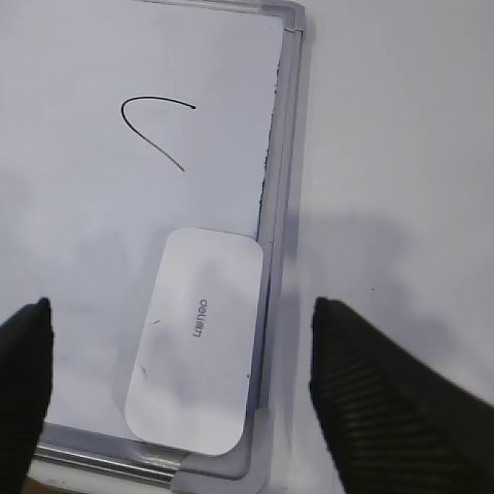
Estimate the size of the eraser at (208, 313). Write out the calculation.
Real span ≈ 13.0 cm
Edge pixels: (178, 448), (227, 232)
Apparent span = √((227 − 178)² + (448 − 232)²) = 221 px
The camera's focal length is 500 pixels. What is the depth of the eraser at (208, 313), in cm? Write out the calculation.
Depth = focal length × real span / apparent span = 500 × 13.0 / 221 = 29.4 cm
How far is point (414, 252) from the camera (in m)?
0.35
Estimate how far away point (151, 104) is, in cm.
43.1
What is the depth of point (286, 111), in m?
0.42
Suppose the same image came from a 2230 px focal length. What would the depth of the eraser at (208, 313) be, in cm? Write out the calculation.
Depth = focal length × real span / apparent span = 2230 × 13.0 / 221 = 131.2 cm
